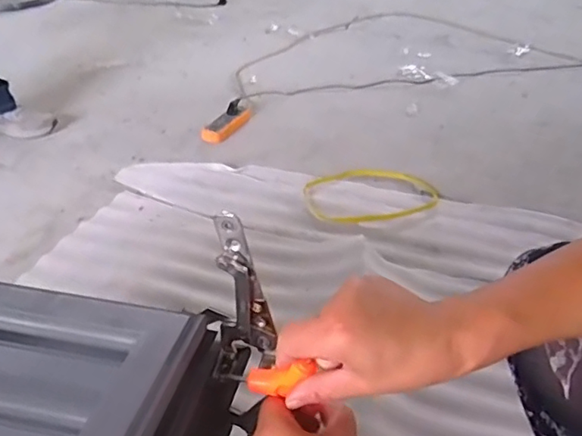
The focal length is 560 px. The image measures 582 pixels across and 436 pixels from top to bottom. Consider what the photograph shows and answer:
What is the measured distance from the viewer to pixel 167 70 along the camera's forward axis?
2054 mm

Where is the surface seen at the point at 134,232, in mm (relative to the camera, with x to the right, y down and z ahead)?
(-349, 33, 1254)

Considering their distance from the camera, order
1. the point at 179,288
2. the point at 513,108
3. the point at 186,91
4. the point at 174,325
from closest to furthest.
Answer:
the point at 174,325
the point at 179,288
the point at 513,108
the point at 186,91

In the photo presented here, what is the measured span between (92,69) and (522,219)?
1.619 m

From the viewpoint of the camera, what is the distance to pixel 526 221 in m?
1.250

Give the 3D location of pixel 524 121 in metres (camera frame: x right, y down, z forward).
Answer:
(0.694, -0.288, 1.631)

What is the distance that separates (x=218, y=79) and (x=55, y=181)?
0.787m

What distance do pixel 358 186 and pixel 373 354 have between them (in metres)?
1.020

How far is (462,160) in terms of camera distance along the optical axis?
152.3cm

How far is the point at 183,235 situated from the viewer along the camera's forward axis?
1.230 m

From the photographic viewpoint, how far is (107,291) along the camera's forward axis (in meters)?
1.181

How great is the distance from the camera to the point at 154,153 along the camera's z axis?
5.169 feet

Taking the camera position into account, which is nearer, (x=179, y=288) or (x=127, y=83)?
(x=179, y=288)

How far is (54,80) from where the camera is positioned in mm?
2021

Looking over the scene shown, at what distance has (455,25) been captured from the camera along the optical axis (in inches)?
95.84

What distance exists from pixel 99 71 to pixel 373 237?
137.2 centimetres

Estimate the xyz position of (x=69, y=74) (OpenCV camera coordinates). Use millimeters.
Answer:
(-809, -525, 2061)

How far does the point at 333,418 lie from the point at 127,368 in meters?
0.149

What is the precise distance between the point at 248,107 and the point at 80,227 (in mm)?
699

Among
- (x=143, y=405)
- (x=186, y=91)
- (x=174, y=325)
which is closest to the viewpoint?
(x=143, y=405)

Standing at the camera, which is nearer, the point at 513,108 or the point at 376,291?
the point at 376,291

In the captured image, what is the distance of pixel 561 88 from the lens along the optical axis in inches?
72.86
